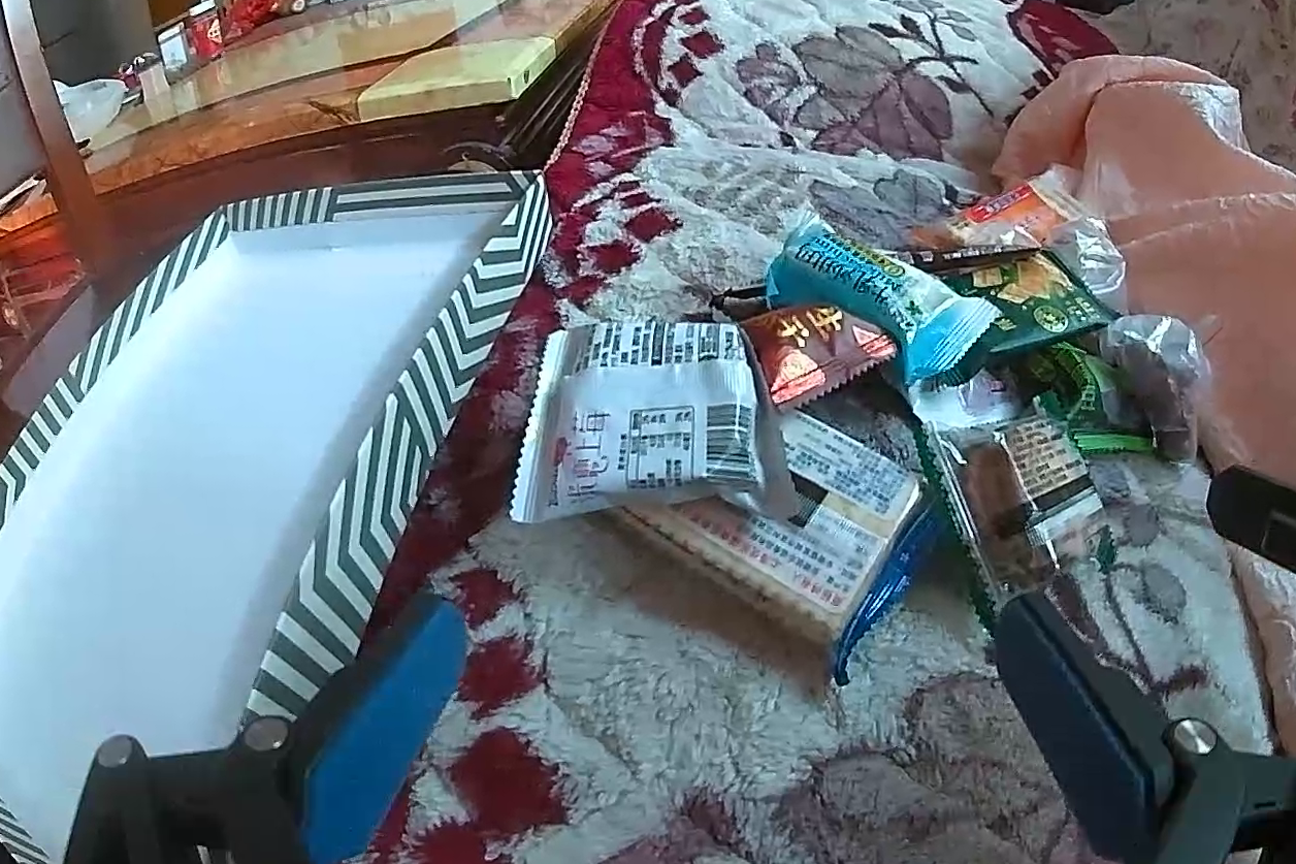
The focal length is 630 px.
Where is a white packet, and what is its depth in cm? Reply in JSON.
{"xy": [647, 427], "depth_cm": 16.3}
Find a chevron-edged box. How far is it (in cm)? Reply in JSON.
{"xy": [410, 417], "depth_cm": 17.0}
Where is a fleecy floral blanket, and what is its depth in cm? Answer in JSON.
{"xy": [740, 789], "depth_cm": 13.9}
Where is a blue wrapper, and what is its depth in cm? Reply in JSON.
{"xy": [879, 298], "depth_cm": 20.6}
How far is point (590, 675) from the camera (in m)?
0.160
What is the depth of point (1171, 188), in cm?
31.0
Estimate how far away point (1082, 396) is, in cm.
20.7
